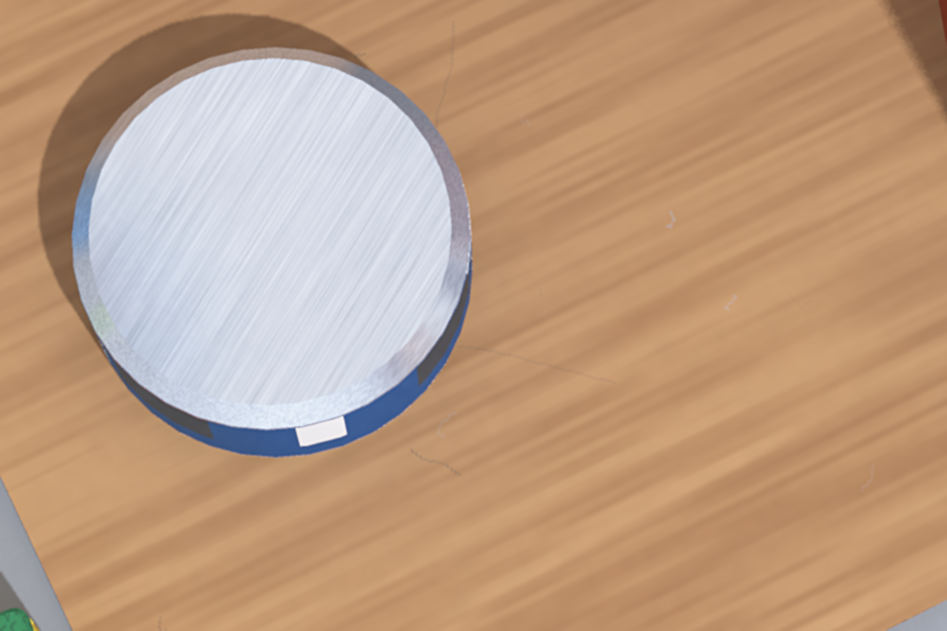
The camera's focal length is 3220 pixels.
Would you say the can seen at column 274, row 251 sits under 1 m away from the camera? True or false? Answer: True
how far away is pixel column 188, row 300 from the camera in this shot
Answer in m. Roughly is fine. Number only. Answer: 0.68
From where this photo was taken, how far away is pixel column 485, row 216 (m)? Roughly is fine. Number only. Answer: 0.72
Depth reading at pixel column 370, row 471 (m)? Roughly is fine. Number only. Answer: 0.70
